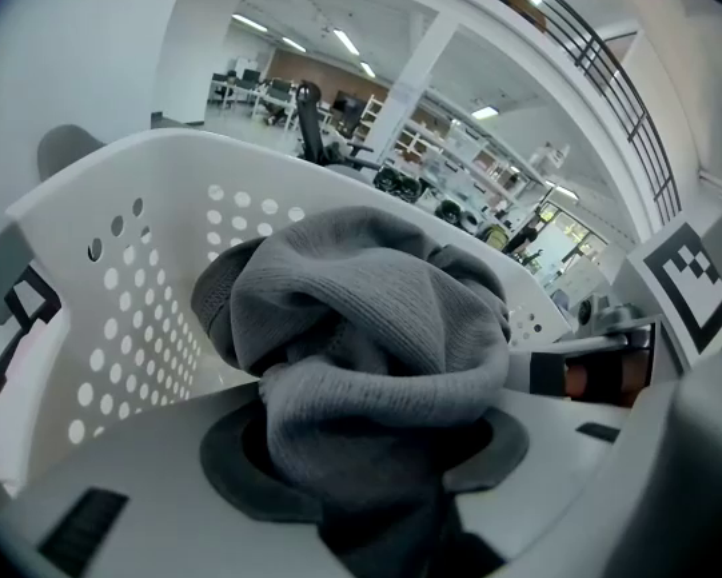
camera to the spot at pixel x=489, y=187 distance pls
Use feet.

6.4 feet.

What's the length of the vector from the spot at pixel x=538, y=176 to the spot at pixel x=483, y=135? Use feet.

2.7 feet.

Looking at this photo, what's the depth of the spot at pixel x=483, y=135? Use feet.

5.4 feet.

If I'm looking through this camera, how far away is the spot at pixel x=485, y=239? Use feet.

6.1 feet.

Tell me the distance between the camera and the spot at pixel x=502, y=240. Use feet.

6.0 feet.

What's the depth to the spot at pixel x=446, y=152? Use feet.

6.3 feet.

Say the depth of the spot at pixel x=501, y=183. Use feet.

6.5 feet.

